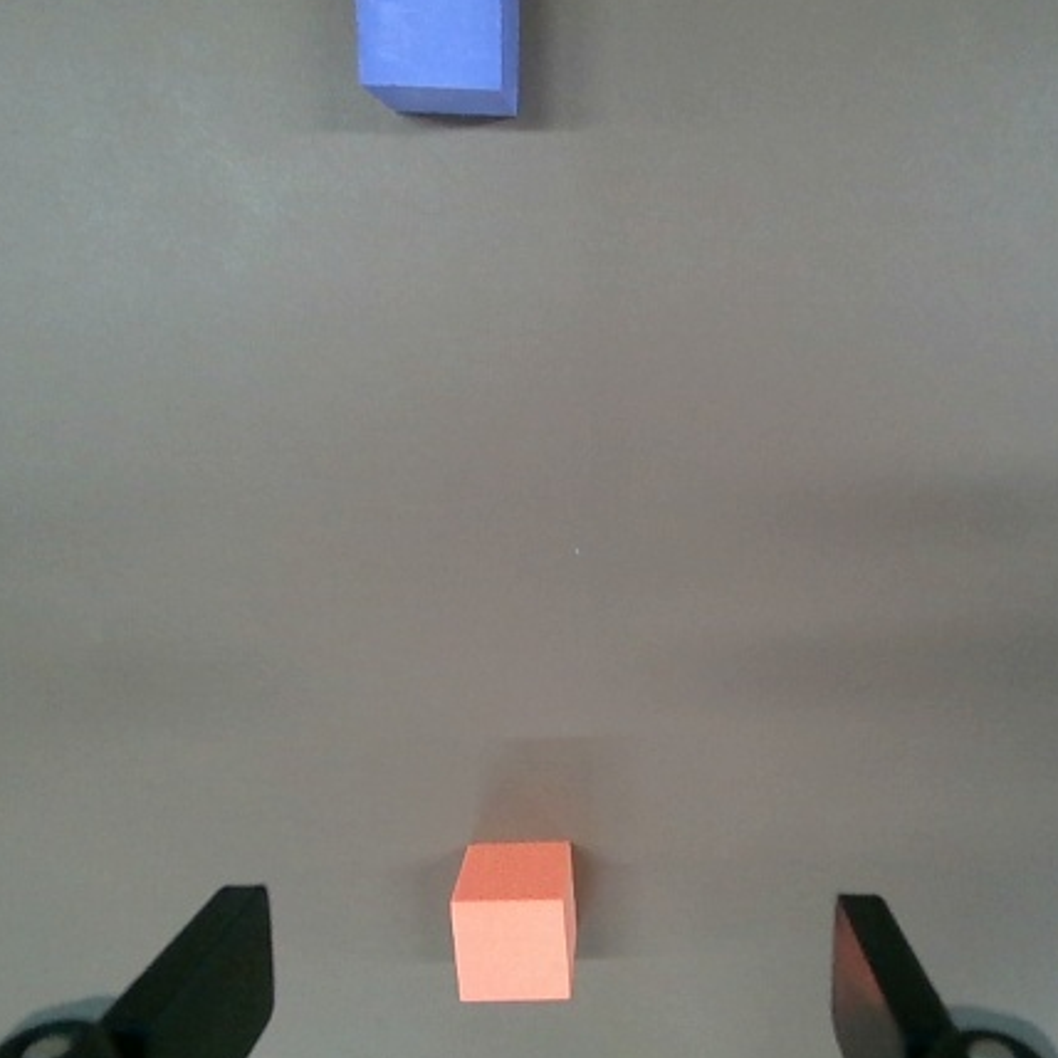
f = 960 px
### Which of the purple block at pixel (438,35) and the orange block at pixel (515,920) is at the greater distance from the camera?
orange block

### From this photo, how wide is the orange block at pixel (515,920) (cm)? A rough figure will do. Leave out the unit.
7

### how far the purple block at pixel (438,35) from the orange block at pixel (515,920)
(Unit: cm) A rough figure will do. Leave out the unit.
43

